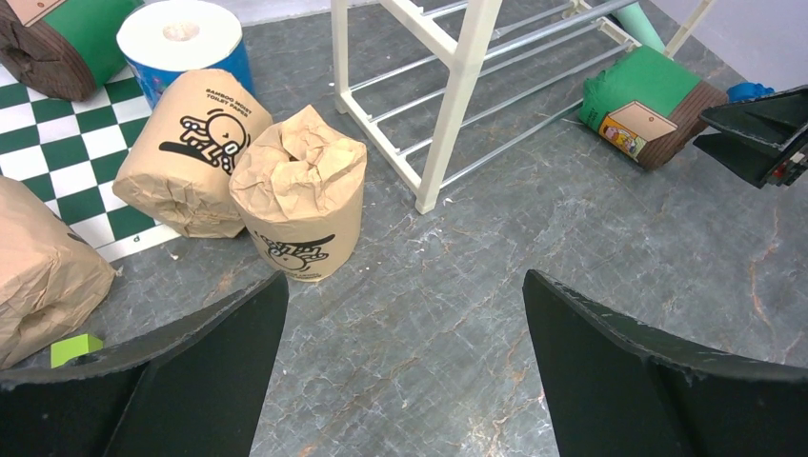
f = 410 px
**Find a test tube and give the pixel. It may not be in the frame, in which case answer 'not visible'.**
not visible

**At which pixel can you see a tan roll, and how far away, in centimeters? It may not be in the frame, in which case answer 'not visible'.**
300,205, 30.3 centimeters

